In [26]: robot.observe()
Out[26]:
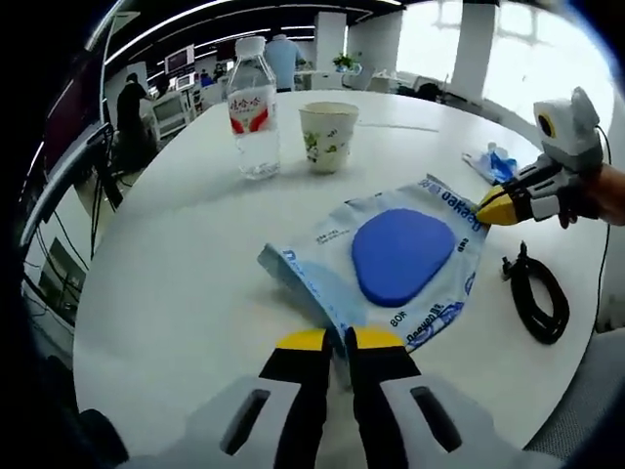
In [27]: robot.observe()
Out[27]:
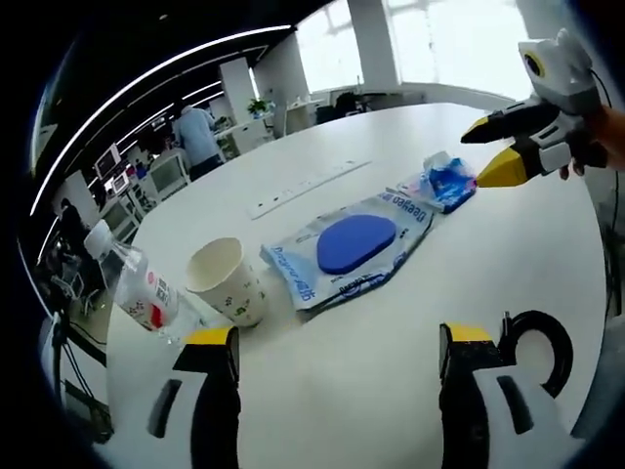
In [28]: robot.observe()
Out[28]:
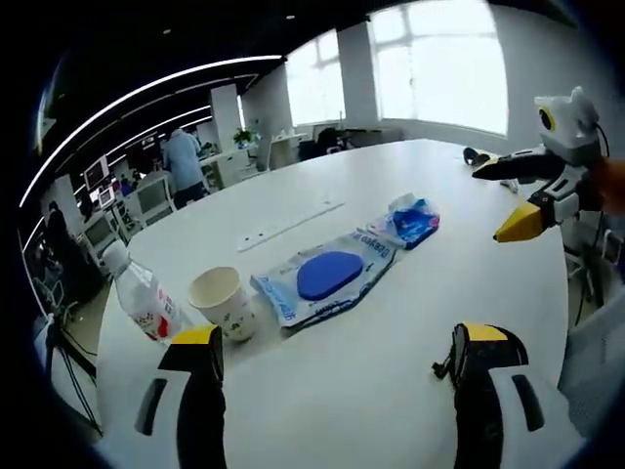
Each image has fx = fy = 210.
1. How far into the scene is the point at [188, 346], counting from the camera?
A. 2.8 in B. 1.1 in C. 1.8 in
A
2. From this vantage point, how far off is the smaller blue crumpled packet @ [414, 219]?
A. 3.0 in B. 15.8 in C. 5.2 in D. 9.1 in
B
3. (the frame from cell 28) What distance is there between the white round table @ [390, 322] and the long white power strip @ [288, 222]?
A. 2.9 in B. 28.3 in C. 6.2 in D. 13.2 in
D
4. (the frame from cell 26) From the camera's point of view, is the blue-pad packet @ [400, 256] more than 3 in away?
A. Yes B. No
A
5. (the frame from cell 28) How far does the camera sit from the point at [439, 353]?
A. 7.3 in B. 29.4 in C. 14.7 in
A
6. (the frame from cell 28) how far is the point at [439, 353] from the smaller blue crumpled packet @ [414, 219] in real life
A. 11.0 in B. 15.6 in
A
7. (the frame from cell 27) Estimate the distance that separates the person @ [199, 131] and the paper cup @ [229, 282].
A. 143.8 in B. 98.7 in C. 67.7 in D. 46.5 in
B
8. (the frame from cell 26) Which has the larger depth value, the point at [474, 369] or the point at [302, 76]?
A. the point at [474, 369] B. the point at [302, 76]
B
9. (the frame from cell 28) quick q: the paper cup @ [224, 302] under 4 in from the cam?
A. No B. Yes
A
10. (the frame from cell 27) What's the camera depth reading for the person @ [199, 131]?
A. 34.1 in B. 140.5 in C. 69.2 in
C
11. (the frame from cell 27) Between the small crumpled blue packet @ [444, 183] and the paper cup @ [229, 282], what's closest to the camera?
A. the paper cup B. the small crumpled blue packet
A
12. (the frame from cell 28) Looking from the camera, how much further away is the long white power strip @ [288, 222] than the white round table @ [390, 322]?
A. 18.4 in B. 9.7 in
B
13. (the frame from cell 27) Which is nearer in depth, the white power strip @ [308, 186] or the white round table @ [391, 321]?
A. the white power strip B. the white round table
B
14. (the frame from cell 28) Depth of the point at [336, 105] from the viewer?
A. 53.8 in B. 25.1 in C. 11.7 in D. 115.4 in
D
